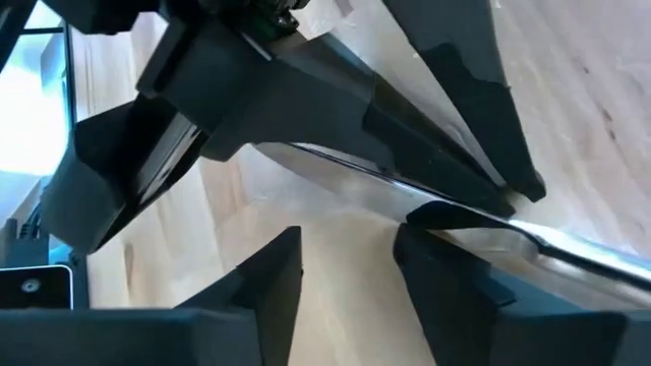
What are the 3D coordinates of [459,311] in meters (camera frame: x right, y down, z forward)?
(0.029, 0.028, 0.071)

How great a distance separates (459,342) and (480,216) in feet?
0.101

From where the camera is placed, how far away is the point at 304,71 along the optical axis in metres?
0.061

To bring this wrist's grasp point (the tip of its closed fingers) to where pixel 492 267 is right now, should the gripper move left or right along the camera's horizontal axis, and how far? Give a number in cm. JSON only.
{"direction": "right", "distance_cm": 2.7}

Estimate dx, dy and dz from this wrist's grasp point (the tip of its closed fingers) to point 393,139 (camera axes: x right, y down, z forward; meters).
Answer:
(0.004, -0.028, -0.036)

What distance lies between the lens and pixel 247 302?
0.190 ft

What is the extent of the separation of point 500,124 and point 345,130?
1.33 inches

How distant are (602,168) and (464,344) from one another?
48mm

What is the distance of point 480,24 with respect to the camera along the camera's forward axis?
0.059 m

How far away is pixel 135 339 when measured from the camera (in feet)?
0.112

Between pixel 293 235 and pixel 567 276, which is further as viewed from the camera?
pixel 293 235

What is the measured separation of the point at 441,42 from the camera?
0.060 meters

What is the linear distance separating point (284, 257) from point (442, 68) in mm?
53

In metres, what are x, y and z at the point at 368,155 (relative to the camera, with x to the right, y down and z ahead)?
(0.010, -0.007, 0.076)

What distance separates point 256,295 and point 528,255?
0.063 meters

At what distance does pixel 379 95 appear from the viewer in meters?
0.070

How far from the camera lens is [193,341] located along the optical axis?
34mm

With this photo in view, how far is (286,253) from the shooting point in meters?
0.080

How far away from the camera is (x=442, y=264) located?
0.078m

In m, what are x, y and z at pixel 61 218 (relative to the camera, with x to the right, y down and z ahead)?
(-0.079, 0.010, 0.097)

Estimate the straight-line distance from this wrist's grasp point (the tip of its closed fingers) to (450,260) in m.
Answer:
0.037
